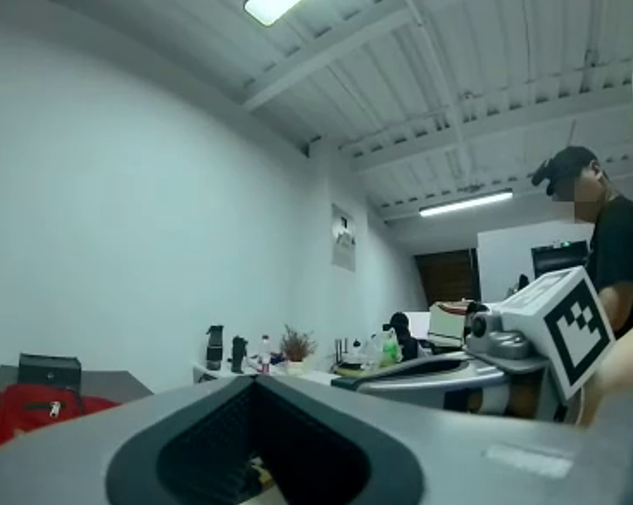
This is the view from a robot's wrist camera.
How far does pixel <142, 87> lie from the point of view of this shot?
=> 1.181 meters
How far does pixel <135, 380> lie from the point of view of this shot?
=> 0.888 meters
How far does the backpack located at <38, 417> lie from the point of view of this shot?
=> 0.247 meters
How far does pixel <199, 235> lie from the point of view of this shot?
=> 1.456 meters
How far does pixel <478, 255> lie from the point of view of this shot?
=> 5.031 meters
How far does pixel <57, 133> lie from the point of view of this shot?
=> 0.774 meters
